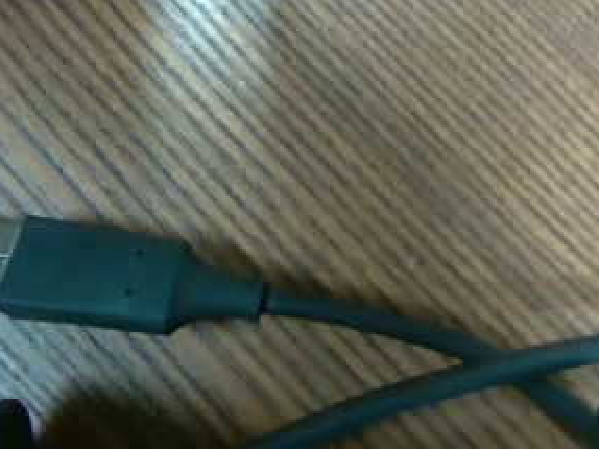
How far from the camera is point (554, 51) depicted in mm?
114

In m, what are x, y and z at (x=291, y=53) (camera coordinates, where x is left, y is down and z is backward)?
(0.001, -0.029, -0.113)

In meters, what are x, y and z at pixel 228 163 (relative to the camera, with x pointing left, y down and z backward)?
(0.011, -0.010, -0.110)

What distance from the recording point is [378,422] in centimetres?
10.5

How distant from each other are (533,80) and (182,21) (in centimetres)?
6.0

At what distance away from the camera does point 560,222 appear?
0.360 ft

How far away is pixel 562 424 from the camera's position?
10.5 centimetres

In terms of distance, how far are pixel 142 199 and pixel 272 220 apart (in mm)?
21

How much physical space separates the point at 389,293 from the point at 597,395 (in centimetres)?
3.6

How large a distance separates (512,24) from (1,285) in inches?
3.64

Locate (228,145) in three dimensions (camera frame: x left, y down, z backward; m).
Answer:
(0.011, -0.013, -0.111)

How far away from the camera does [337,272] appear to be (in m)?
0.11

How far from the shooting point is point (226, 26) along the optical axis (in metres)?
0.11

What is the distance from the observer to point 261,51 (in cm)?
11.3

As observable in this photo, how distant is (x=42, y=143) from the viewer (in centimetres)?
11.0

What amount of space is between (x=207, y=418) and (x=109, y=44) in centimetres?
6.2

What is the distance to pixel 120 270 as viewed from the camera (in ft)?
0.33

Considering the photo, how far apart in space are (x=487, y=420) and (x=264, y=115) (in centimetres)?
6.0
